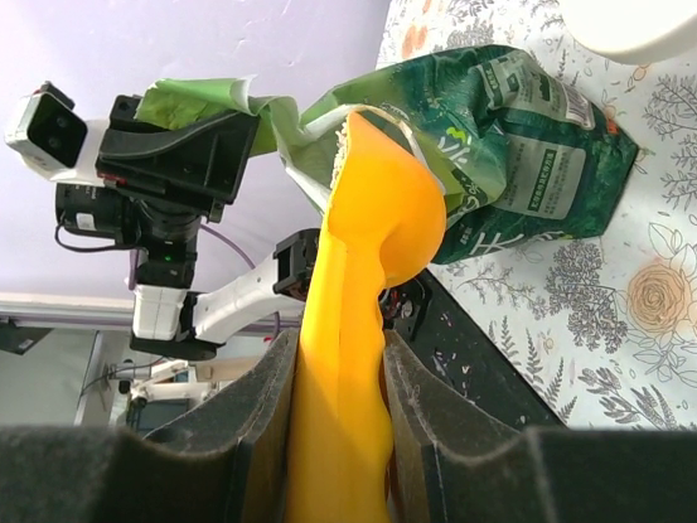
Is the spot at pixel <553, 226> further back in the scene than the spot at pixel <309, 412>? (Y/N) Y
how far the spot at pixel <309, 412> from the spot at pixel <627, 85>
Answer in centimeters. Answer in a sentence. The spot at pixel <309, 412> and the spot at pixel <627, 85> are 31.6 cm apart.
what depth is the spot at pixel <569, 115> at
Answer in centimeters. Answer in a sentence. Along the camera's viewing axis, the spot at pixel <569, 115> is 29.9 cm out.
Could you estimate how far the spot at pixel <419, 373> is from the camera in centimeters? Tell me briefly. The spot at pixel <419, 373> sits 10.4 cm from the camera.
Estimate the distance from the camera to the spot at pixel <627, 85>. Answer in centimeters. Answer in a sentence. Relative to the camera, the spot at pixel <627, 85> sits at a depth of 31.6 cm.
